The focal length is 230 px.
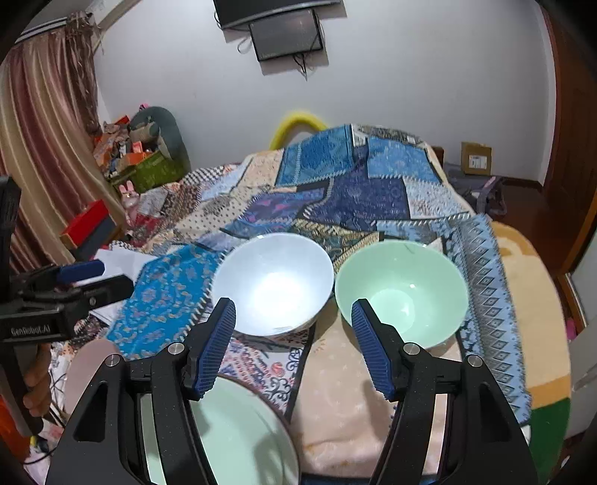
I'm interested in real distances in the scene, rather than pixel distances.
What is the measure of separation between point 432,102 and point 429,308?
1478 millimetres

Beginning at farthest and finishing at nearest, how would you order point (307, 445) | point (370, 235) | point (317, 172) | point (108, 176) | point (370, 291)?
point (108, 176) > point (317, 172) > point (370, 235) > point (370, 291) > point (307, 445)

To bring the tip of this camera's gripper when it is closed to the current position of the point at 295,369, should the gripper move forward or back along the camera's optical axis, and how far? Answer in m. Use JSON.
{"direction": "forward", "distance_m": 0.082}

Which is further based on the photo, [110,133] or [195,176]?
[110,133]

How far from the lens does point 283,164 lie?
74.4 cm

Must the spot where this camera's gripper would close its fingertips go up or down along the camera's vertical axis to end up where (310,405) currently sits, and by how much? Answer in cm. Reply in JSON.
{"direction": "down", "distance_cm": 11.1}

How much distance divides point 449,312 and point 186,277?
396 millimetres

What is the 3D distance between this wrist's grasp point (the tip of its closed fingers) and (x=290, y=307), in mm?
155

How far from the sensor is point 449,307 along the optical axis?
0.195 metres

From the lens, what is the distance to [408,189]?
1.445ft

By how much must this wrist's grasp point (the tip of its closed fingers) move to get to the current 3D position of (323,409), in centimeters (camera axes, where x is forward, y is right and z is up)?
(4.4, 2.8, -11.2)

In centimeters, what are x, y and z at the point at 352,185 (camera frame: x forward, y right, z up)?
(49.4, 13.7, 13.9)

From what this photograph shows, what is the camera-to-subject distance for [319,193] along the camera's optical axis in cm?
59.3

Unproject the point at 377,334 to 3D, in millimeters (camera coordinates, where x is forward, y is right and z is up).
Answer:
(82, 34, -34)

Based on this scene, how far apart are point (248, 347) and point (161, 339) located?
156 mm

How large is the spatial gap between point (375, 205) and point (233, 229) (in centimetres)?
28.9

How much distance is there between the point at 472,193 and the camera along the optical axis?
1.009 meters

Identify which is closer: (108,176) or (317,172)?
(317,172)

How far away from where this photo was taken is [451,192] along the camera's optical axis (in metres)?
0.435

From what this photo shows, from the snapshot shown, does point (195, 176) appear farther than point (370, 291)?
Yes

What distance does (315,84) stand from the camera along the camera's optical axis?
115.0 centimetres

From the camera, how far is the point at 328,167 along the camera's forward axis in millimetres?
640

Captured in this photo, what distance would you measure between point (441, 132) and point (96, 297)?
5.707ft

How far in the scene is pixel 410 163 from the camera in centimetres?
54.5

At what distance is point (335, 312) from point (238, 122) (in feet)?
5.025

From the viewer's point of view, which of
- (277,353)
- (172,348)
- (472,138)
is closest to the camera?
(172,348)

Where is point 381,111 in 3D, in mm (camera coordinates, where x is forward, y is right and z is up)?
(1186, 563, 853)
